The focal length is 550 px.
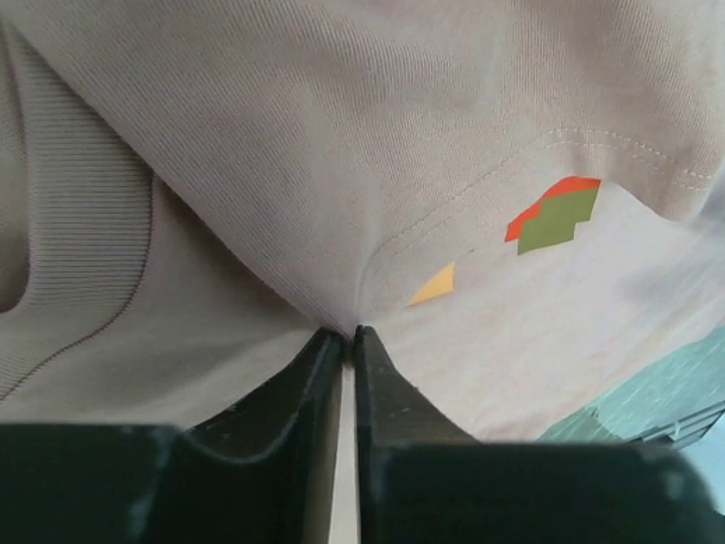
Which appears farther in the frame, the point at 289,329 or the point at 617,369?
the point at 617,369

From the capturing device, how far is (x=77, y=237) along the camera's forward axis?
10.7 centimetres

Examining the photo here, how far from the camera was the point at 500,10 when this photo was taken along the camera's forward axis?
119 millimetres

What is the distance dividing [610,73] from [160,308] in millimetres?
120

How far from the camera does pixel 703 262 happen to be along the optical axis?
0.311 meters

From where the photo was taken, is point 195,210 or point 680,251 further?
point 680,251

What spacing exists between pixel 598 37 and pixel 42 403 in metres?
0.150

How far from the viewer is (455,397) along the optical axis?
24.3cm

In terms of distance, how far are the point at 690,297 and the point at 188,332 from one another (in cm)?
32.1

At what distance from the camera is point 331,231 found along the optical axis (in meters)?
0.133

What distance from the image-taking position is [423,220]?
0.153 m

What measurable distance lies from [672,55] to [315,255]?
9.3 centimetres

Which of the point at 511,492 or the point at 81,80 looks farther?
the point at 81,80

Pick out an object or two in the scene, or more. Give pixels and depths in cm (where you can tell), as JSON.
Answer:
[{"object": "stitched hem", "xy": [596, 147], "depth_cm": 15.9}, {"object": "ribbed band", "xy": [66, 225]}, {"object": "shirt", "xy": [346, 99], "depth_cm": 11.5}]

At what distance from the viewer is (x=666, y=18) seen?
114 millimetres

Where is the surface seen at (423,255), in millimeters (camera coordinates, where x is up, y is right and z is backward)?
(5, 18, -162)

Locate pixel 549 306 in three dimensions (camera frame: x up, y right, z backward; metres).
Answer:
(-0.015, 0.081, -0.237)

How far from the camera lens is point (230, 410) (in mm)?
87
